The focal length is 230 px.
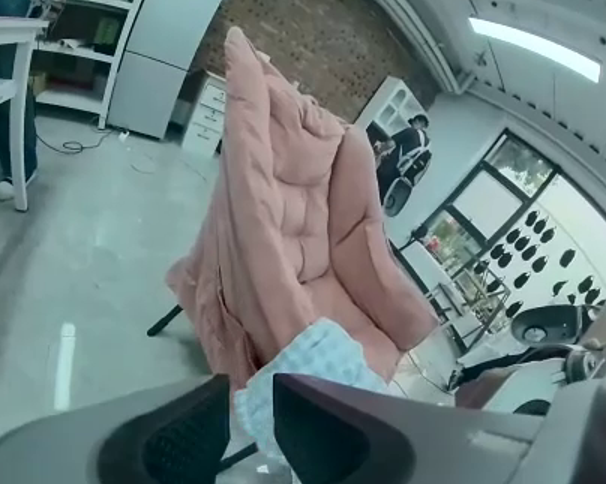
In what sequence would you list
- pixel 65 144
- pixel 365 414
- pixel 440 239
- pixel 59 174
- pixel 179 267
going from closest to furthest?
pixel 365 414 < pixel 179 267 < pixel 59 174 < pixel 65 144 < pixel 440 239

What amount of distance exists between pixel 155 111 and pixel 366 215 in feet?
6.136

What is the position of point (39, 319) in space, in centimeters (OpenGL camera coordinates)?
(-80.5, -23.2, -37.2)

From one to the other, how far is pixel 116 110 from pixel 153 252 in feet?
4.822

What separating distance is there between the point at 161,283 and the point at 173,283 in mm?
419

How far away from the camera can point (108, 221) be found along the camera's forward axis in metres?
0.815

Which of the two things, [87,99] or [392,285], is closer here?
[392,285]

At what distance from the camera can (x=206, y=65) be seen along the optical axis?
184.9 centimetres

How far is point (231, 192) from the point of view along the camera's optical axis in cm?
28.5

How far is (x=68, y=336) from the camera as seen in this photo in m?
0.415

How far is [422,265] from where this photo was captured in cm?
320.3

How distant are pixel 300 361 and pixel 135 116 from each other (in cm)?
215.4

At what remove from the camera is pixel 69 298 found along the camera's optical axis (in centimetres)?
48.8

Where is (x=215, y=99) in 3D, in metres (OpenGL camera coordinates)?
(-0.696, 1.270, -1.711)

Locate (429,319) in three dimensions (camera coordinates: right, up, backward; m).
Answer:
(0.395, -0.226, -0.652)

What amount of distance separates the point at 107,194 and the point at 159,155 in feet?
2.508

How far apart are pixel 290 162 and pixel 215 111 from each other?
5.775 ft

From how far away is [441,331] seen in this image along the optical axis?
8.044 feet

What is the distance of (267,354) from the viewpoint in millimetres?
281

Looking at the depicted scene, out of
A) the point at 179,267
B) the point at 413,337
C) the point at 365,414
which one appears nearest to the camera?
the point at 365,414

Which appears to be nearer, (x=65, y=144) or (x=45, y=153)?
(x=45, y=153)

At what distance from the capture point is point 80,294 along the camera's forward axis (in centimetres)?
52.5

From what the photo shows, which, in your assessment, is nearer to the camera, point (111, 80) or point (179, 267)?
point (179, 267)
